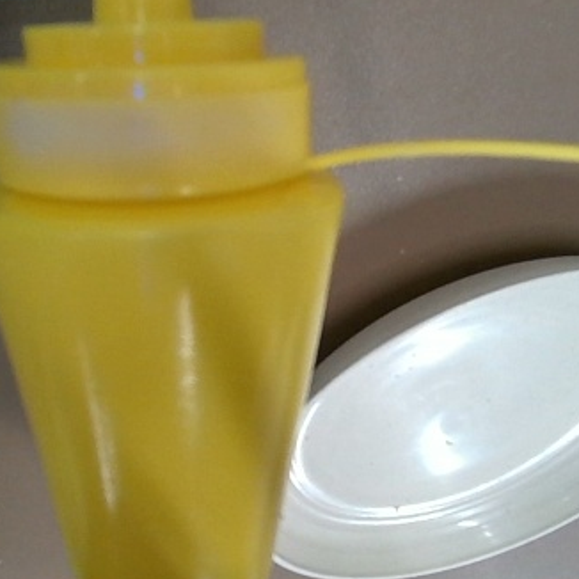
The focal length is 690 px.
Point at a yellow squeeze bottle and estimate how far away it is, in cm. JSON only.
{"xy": [153, 224], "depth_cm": 6.5}
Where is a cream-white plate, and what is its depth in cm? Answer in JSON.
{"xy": [501, 404], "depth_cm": 29.1}
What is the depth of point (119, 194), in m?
0.066
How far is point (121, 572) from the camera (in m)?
0.084
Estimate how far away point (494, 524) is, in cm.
35.2
